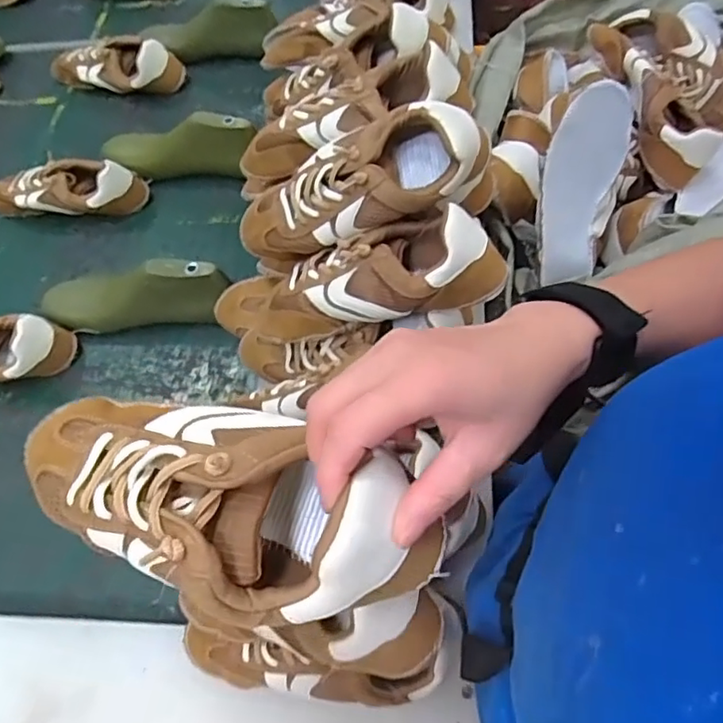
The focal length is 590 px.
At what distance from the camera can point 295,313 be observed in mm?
511

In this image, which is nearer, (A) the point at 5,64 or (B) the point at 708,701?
(B) the point at 708,701

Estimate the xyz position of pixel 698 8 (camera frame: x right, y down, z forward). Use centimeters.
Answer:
(45.8, -48.1, 79.1)

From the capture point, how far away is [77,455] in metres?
0.309

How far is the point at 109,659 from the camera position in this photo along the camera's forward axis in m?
0.501

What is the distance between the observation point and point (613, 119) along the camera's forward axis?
0.566 m

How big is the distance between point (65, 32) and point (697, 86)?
1.085 m

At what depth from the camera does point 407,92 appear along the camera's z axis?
610mm

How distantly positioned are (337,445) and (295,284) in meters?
0.301

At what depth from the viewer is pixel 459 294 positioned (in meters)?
0.470

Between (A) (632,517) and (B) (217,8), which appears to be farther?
(B) (217,8)

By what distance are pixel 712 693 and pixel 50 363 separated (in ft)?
2.326

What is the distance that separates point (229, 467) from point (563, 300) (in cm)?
17.9

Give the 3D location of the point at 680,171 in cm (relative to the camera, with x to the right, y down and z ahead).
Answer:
(37.0, -22.0, 67.6)

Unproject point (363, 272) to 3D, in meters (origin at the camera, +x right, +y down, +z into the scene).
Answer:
(0.002, -0.074, 0.488)

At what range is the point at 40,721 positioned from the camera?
50.0 centimetres

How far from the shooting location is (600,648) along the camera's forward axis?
20.8 cm

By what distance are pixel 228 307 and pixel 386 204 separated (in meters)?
0.230

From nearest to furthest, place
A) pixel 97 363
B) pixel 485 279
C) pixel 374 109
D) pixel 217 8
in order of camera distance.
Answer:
1. pixel 485 279
2. pixel 374 109
3. pixel 97 363
4. pixel 217 8

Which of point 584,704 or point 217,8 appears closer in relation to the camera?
point 584,704

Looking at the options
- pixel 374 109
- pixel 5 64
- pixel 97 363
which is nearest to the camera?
pixel 374 109

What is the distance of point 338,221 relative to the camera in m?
0.490

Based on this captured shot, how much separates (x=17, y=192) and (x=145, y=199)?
164mm
